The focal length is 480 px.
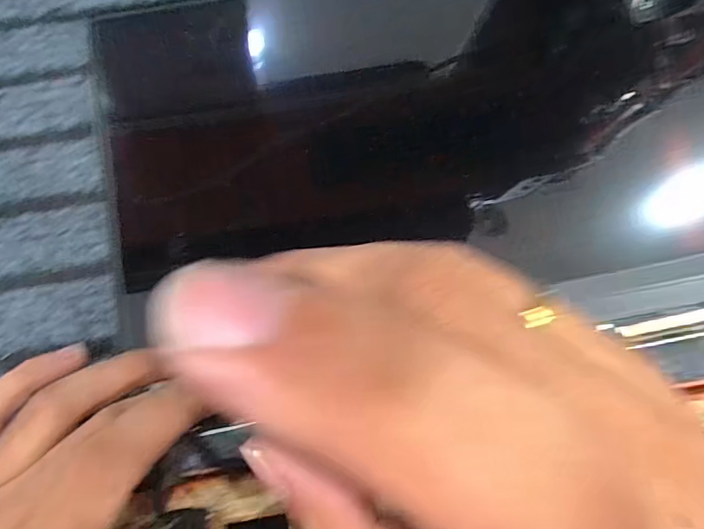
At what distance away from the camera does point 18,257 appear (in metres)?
0.203

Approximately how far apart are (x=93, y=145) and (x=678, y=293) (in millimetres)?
281

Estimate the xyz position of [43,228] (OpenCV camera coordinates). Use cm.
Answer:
(-14.4, -1.7, 20.7)

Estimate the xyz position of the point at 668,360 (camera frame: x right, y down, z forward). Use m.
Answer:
(0.131, 0.040, 0.229)

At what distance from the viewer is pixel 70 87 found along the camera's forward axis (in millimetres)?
225

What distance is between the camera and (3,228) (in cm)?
20.4

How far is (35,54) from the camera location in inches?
8.93

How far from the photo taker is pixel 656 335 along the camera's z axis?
8.95 inches

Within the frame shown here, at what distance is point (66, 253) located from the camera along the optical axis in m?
0.206

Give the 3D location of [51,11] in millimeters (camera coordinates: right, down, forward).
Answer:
(-161, -136, 233)

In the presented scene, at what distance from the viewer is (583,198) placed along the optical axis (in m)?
0.771

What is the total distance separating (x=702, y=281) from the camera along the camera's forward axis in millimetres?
242

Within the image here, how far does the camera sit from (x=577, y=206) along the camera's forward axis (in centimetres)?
78.2
